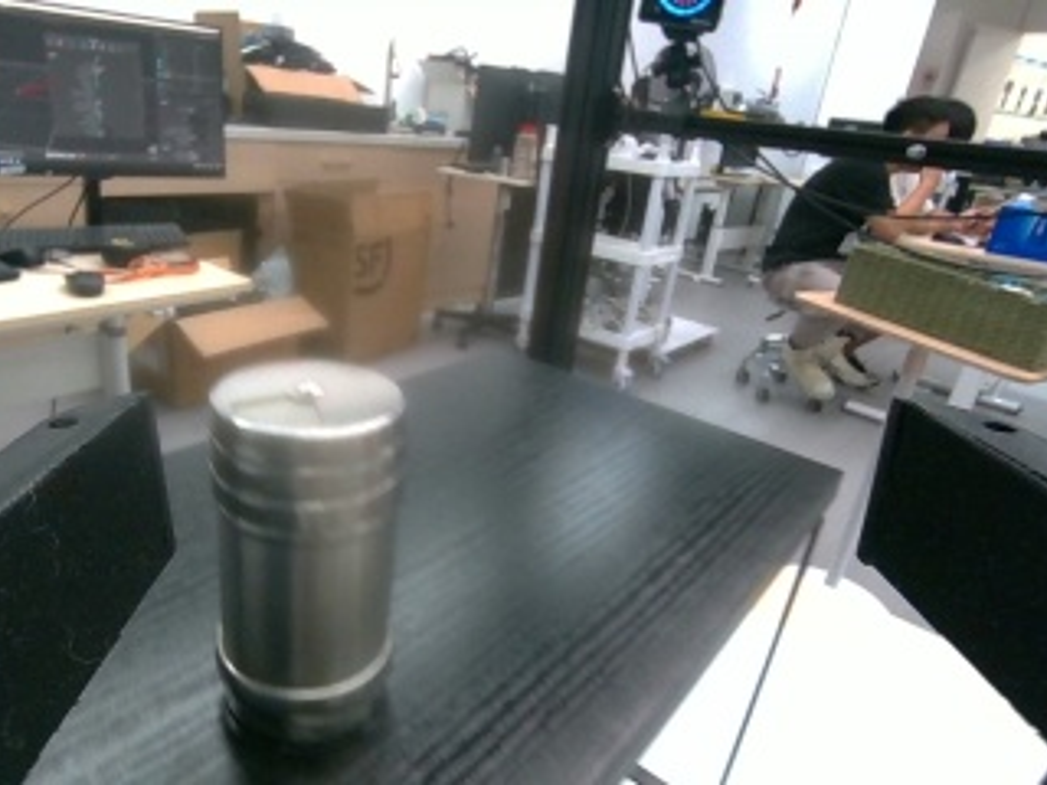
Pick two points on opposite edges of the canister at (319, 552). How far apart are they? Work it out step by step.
True size ≈ 3.6 cm
Edge pixels: (220, 552), (394, 552)
Size in pixels = 394 - 220 = 174 px
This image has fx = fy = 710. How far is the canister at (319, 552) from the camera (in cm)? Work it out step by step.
Distance = focal length × true size / size in pixels = 710 × 3.6 / 174 = 14.7 cm
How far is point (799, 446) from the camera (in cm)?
252.1
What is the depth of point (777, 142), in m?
1.14
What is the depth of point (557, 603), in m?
0.22
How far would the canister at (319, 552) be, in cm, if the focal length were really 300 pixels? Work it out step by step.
Distance = focal length × true size / size in pixels = 300 × 3.6 / 174 = 6.2 cm
